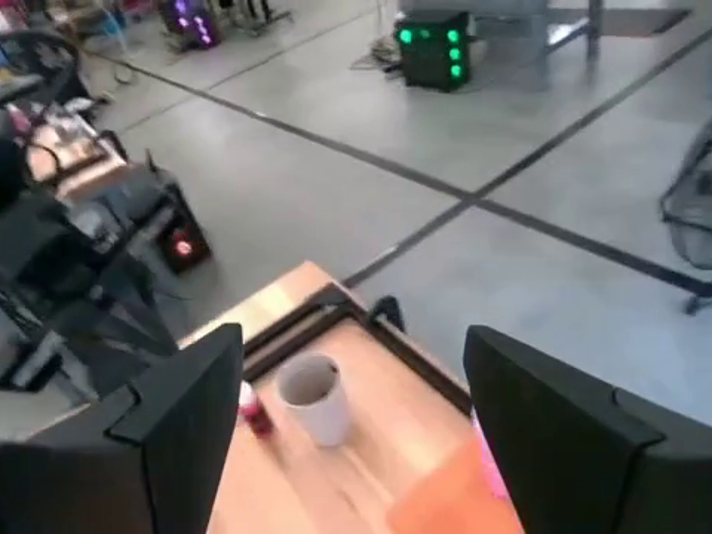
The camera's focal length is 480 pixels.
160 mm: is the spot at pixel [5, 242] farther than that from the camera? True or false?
true
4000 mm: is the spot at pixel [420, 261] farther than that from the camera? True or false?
false
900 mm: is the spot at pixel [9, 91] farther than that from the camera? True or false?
true
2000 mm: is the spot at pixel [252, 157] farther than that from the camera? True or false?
true
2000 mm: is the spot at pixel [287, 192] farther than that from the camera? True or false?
true
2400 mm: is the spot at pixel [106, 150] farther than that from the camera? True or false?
false
